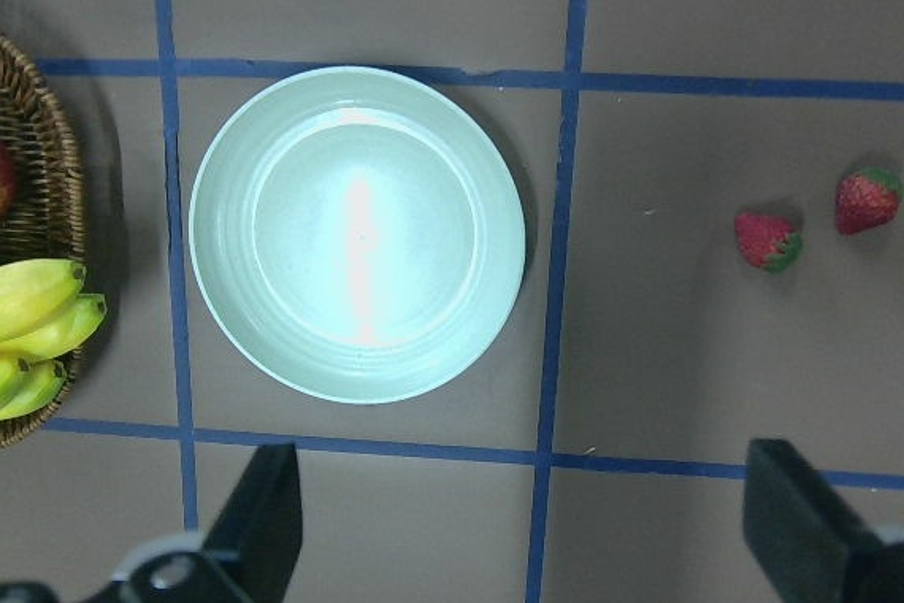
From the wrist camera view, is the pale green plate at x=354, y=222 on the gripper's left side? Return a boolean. true
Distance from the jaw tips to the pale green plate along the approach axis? 0.293 meters
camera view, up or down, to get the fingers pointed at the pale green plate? up
